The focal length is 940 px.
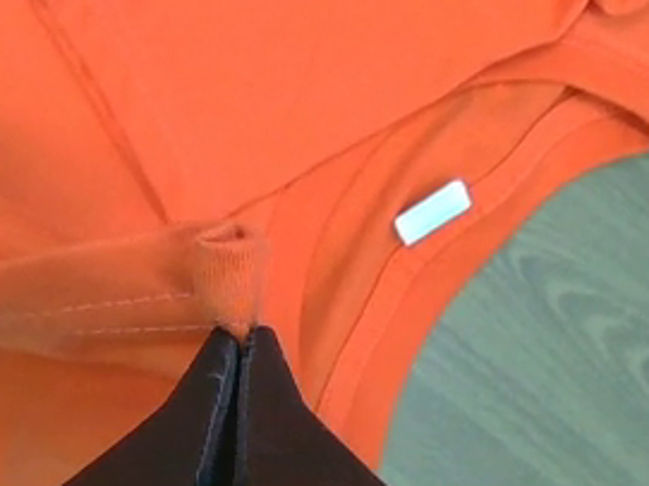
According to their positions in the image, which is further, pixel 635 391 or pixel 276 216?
pixel 635 391

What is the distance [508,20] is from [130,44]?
0.130 metres

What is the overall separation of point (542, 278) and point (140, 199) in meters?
0.150

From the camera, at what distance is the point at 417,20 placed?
320 millimetres

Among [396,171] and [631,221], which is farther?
[631,221]

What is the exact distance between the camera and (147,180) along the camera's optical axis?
300 mm

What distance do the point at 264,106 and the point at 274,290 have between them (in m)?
0.061

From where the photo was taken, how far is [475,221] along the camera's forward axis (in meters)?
0.332

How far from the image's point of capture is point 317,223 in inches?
12.56

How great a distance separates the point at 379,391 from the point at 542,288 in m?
0.073

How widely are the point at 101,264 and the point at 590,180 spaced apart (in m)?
0.237

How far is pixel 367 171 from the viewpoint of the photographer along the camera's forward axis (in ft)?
1.056

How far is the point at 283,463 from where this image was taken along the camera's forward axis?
91 millimetres

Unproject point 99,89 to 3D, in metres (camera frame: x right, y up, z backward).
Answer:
(-0.072, 0.049, -0.294)

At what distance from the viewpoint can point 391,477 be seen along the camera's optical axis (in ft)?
1.110

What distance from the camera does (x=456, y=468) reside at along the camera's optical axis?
345 mm

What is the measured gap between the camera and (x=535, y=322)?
13.78 inches

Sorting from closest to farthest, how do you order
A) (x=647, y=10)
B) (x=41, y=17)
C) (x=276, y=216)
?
(x=41, y=17)
(x=276, y=216)
(x=647, y=10)

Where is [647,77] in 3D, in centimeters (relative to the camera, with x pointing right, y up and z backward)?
(11.5, 5.9, -34.0)

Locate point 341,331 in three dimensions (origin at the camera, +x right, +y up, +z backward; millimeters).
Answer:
(5, -30, -323)

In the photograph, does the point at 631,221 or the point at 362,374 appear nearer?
the point at 362,374

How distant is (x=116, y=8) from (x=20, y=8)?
2.9cm

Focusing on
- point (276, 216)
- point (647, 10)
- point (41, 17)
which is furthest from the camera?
point (647, 10)
